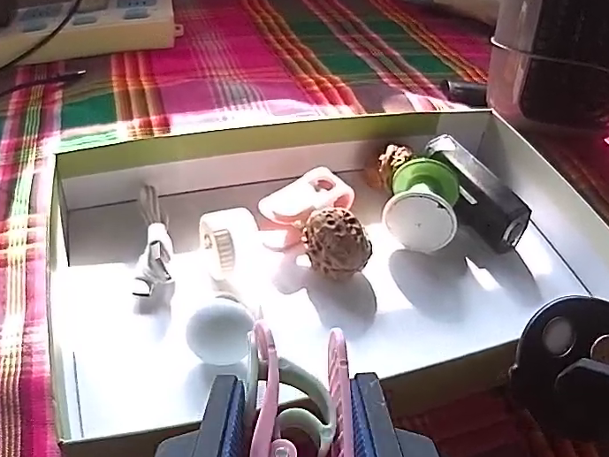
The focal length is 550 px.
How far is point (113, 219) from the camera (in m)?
0.249
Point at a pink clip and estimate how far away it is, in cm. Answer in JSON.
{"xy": [308, 195], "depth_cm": 24.2}
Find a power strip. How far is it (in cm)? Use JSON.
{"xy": [28, 39], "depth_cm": 36.1}
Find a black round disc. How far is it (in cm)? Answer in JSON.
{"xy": [578, 349], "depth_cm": 13.7}
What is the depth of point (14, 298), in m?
0.214
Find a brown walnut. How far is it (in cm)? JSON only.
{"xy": [336, 242], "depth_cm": 21.9}
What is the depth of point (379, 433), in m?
0.095
